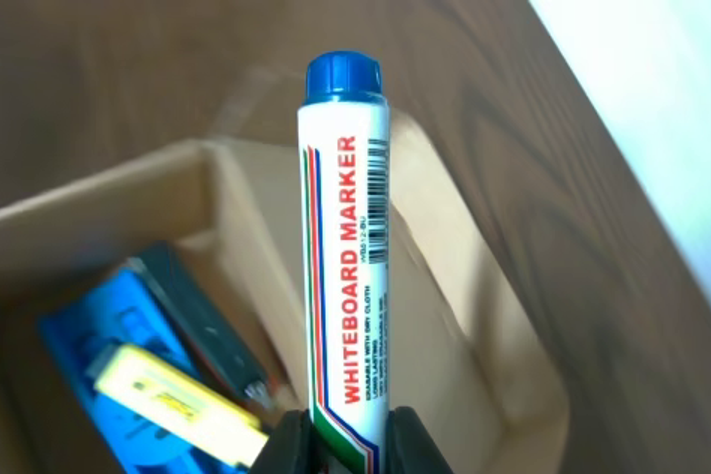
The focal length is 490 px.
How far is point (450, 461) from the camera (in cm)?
29.6
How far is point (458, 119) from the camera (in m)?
0.358
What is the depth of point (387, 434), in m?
0.087
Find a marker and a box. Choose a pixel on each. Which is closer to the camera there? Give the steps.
Marker: at (344, 113), depth ≈ 7.3 cm
Box: at (0, 470), depth ≈ 20.9 cm
Depths: 7.3 < 20.9
Answer: marker
